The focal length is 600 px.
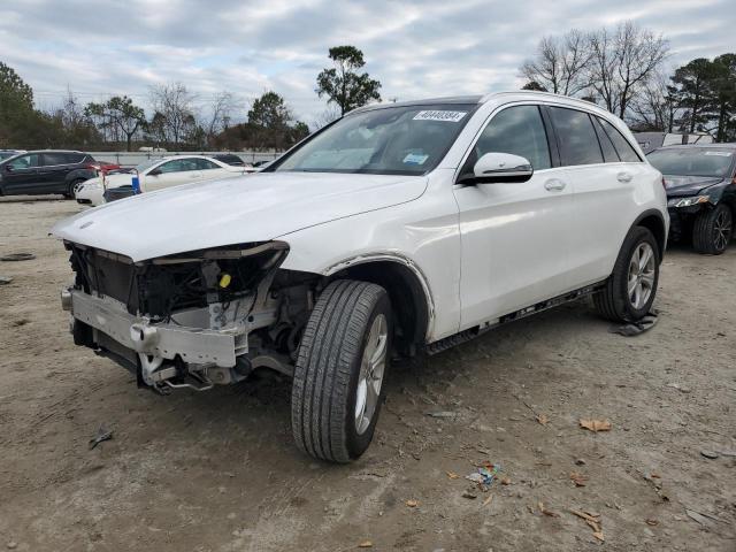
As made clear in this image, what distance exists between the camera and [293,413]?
255cm

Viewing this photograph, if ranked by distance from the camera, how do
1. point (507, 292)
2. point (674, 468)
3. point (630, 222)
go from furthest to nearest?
point (630, 222)
point (507, 292)
point (674, 468)

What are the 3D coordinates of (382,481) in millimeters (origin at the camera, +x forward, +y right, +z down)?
(2676, 64, 910)

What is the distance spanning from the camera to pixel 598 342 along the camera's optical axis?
4500 millimetres

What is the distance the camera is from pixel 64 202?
18406 mm

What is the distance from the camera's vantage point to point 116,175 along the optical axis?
15273 millimetres

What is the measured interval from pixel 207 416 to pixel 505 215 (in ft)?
6.54

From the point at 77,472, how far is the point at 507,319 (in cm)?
245

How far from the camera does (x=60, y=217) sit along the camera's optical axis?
13672 mm

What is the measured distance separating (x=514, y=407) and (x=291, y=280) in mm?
1559

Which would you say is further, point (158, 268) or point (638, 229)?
point (638, 229)

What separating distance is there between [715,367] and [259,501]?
3165mm

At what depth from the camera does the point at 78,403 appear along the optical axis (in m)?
3.54

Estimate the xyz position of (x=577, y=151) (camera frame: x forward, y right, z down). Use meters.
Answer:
(4.23, 1.47, -0.88)

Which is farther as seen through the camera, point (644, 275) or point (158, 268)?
point (644, 275)

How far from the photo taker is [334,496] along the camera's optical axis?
2570 millimetres

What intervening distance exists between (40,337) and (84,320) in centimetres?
205

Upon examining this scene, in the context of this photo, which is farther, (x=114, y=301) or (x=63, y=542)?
(x=114, y=301)

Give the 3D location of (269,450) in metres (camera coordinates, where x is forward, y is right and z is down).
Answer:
(2.95, -0.48, 0.85)

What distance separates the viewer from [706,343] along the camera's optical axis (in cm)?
452

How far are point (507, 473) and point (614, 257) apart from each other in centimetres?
236

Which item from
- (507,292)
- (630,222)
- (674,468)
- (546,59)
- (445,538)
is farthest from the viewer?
(546,59)

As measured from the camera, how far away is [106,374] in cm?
396
